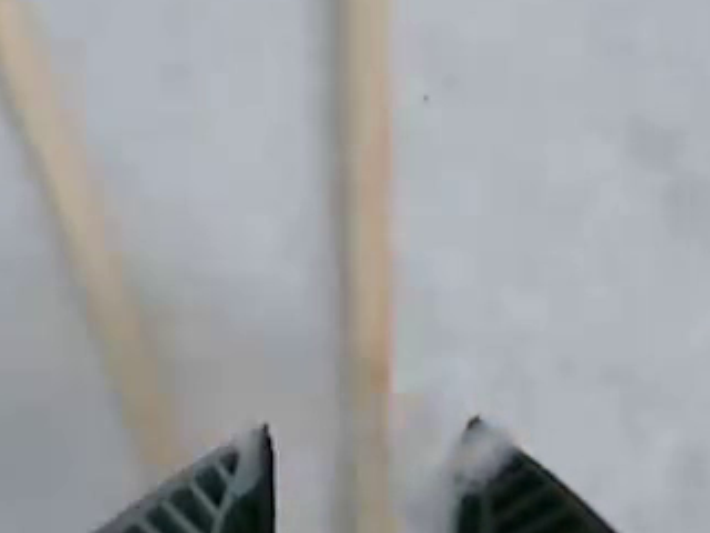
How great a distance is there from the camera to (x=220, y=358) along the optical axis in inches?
5.72

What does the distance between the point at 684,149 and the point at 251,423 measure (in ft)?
0.237

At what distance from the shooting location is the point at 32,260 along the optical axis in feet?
0.465

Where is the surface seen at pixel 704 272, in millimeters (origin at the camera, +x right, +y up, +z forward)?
(48, -1, 140)

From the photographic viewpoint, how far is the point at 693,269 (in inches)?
5.50

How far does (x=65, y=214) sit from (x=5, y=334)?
0.021 meters

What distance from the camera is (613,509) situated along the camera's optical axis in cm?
15.2

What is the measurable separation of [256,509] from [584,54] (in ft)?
0.234

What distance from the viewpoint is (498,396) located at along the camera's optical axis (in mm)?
146

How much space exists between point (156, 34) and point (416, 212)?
0.042 m

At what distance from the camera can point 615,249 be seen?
13.9 cm

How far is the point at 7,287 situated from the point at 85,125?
0.027m

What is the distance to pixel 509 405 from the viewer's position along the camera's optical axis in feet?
0.481

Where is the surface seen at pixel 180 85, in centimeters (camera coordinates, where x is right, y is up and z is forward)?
(-2.3, 2.4, 13.4)

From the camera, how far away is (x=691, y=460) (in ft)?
0.486

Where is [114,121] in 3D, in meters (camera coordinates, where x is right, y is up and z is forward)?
(-0.033, 0.020, 0.136)

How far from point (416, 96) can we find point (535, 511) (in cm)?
5.7

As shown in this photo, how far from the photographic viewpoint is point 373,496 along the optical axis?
0.497ft
